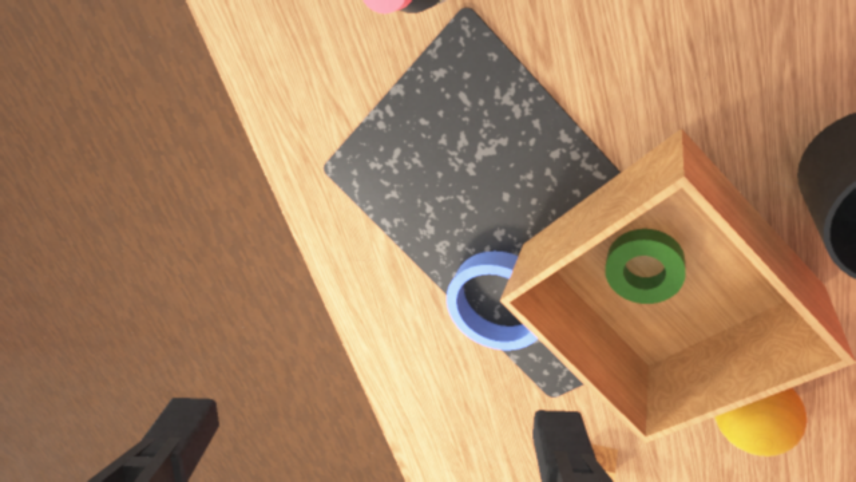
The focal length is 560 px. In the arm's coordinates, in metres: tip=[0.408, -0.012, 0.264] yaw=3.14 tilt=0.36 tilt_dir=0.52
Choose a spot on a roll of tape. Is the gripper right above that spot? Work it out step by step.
Roll of tape: pixel (650, 248)
Going straight down, the gripper lands at: (575, 63)
Offset right in the picture ≈ 0.079 m
Offset up in the picture ≈ -0.129 m
Picture right, in the arm's axes = (cos(yaw), sin(yaw)) = (cos(3.14), sin(3.14)) = (-1.000, 0.002)
Picture up, in the arm's axes = (-sin(yaw), cos(yaw)) = (-0.002, -1.000)
Move = offset right × picture right + offset up × picture up = 0.079 × (-1.000, 0.002) + (-0.129) × (-0.002, -1.000) = (-0.079, 0.129) m
Target = tip + move = (0.408, -0.012) + (-0.079, 0.129) = (0.329, 0.117) m
Distance to move = √((-0.079)² + 0.129²) = 0.151 m
Lined up (within 0.02 m)? 0.151 ≥ 0.02, so no
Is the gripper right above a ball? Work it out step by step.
Ball: pixel (767, 423)
Going straight down, the gripper lands at: (575, 63)
Offset right in the picture ≈ 0.188 m
Offset up in the picture ≈ -0.243 m
Picture right, in the arm's axes = (cos(yaw), sin(yaw)) = (cos(3.14), sin(3.14)) = (-1.000, 0.002)
Picture up, in the arm's axes = (-sin(yaw), cos(yaw)) = (-0.002, -1.000)
Move = offset right × picture right + offset up × picture up = 0.188 × (-1.000, 0.002) + (-0.243) × (-0.002, -1.000) = (-0.188, 0.243) m
Target = tip + move = (0.408, -0.012) + (-0.188, 0.243) = (0.220, 0.231) m
Distance to move = √((-0.188)² + 0.243²) = 0.307 m
Lined up (within 0.02 m)? 0.307 ≥ 0.02, so no
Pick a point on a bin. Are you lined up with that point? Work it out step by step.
Bin: pixel (693, 330)
Going straight down, the gripper lands at: (575, 63)
Offset right in the picture ≈ 0.129 m
Offset up in the picture ≈ -0.211 m
Picture right, in the arm's axes = (cos(yaw), sin(yaw)) = (cos(3.14), sin(3.14)) = (-1.000, 0.002)
Picture up, in the arm's axes = (-sin(yaw), cos(yaw)) = (-0.002, -1.000)
Move = offset right × picture right + offset up × picture up = 0.129 × (-1.000, 0.002) + (-0.211) × (-0.002, -1.000) = (-0.129, 0.211) m
Target = tip + move = (0.408, -0.012) + (-0.129, 0.211) = (0.279, 0.199) m
Distance to move = √((-0.129)² + 0.211²) = 0.247 m
Lined up (within 0.02 m)? 0.247 ≥ 0.02, so no
